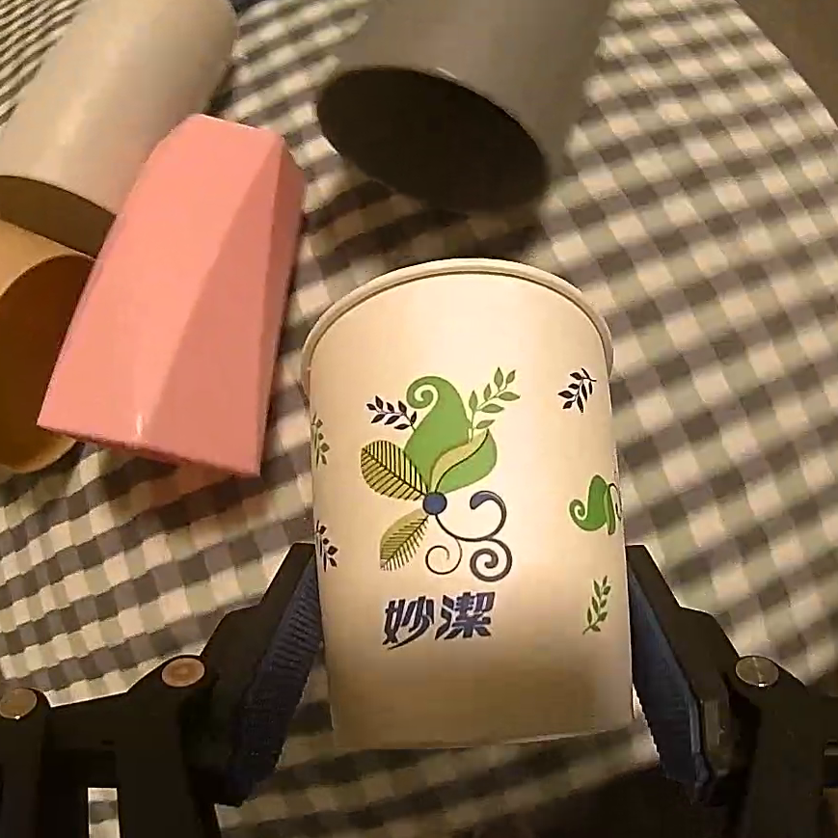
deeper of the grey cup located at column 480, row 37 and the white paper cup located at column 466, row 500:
The grey cup
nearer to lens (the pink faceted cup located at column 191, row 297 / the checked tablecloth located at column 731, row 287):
The pink faceted cup
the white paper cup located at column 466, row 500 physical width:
0.053m
